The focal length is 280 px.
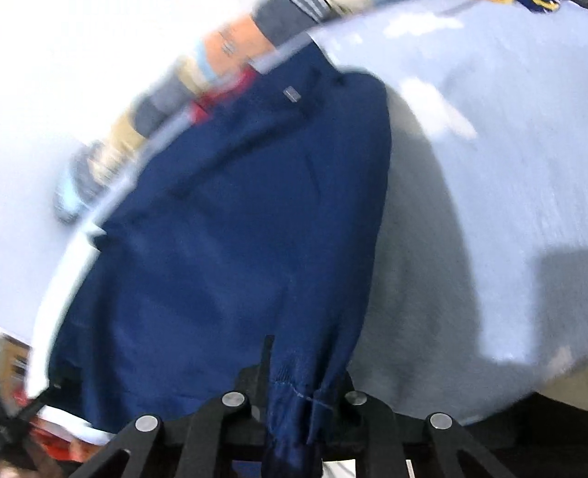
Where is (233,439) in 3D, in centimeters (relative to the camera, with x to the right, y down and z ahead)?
(-1.7, 5.5, 6.3)

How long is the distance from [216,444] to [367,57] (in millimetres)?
418

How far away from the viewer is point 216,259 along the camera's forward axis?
0.235 m

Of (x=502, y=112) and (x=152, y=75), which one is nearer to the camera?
(x=502, y=112)

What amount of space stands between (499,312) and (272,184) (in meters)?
0.198

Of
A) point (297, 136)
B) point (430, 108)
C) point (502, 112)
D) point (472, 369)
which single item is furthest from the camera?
point (297, 136)

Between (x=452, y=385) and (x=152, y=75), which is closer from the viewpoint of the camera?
(x=452, y=385)

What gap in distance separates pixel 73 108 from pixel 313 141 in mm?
1493

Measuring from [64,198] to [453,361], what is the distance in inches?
49.37

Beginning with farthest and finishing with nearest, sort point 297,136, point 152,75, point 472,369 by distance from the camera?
point 152,75, point 297,136, point 472,369

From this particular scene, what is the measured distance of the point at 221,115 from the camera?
0.374 metres

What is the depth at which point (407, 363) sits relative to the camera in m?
0.134

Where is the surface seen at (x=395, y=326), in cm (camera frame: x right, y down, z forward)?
(5.6, 4.7, 14.4)

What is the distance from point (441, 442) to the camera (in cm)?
5.3

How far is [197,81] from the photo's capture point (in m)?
0.651

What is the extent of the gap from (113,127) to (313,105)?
2.636 ft

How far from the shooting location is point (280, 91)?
33.4 cm

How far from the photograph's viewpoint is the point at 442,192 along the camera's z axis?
6.70 inches

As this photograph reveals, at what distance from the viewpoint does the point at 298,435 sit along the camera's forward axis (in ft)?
0.205

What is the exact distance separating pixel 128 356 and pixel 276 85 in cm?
38.3

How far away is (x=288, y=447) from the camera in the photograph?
0.060 m

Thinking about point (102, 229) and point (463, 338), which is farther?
point (102, 229)

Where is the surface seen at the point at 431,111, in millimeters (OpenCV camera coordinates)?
(118, -113, 208)
